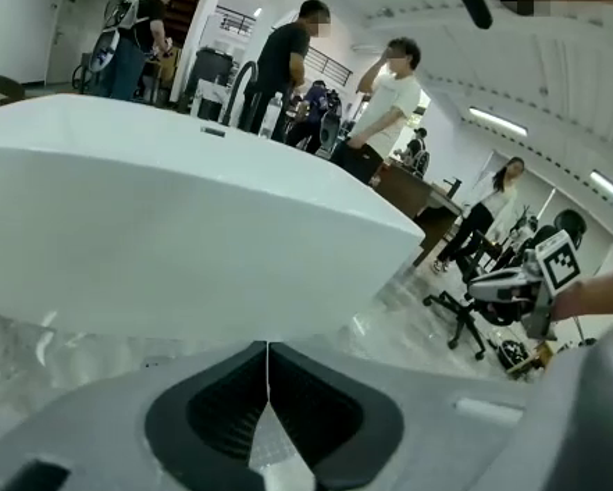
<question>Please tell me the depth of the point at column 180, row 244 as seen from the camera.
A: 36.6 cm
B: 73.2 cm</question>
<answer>A: 36.6 cm</answer>
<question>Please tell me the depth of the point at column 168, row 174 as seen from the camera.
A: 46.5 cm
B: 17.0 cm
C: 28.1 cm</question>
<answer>C: 28.1 cm</answer>
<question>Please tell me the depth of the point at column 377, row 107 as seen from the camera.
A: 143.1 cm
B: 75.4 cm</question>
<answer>A: 143.1 cm</answer>
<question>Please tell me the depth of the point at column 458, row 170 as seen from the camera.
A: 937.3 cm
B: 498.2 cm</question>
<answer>B: 498.2 cm</answer>
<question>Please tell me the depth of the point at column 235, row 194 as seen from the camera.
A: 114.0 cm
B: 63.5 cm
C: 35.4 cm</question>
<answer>C: 35.4 cm</answer>
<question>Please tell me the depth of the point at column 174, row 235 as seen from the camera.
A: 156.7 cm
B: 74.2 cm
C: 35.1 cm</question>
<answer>C: 35.1 cm</answer>
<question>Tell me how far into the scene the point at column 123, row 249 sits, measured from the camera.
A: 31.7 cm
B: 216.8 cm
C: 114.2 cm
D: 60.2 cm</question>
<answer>A: 31.7 cm</answer>
